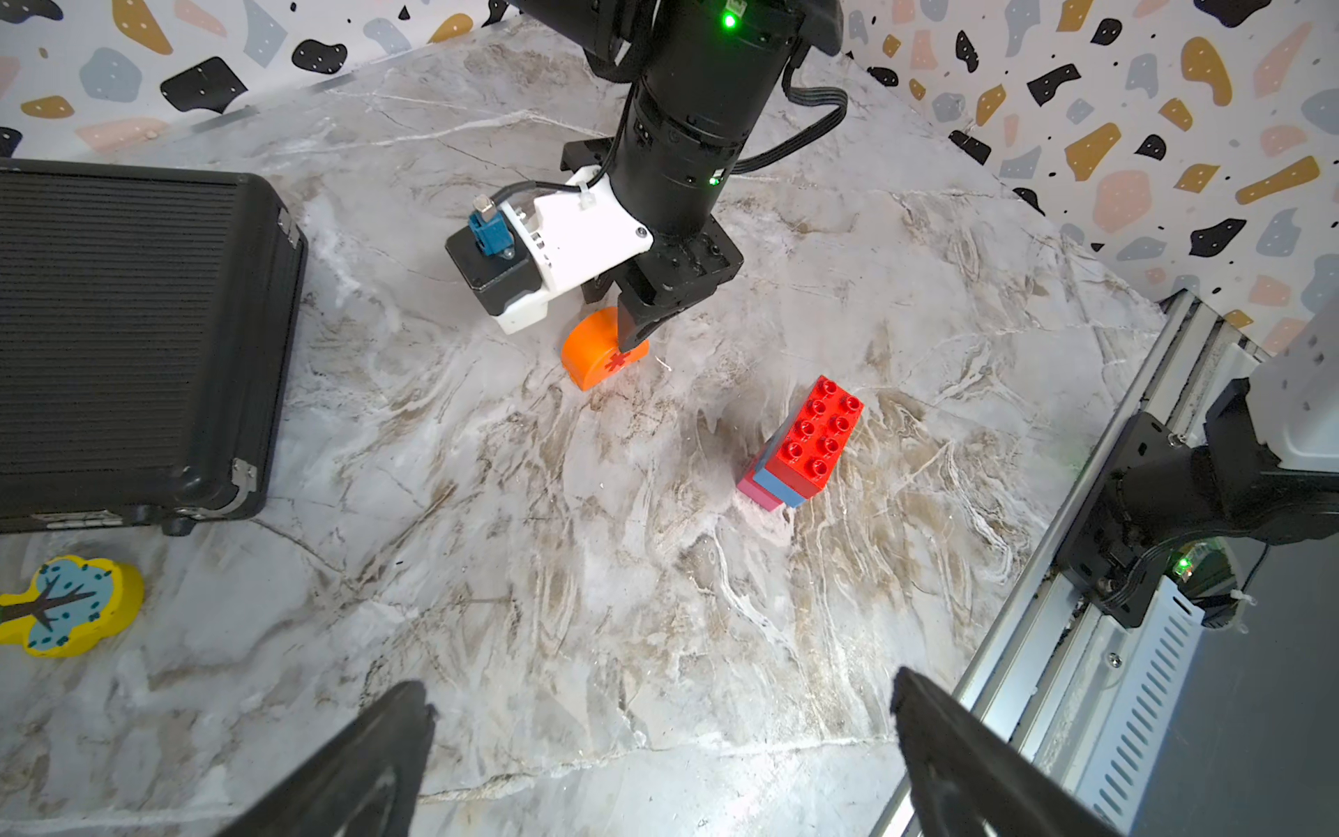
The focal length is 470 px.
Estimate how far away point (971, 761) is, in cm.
7.1
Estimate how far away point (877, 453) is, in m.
0.390
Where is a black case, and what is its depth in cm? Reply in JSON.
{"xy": [150, 263], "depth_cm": 27.5}
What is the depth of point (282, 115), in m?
0.415
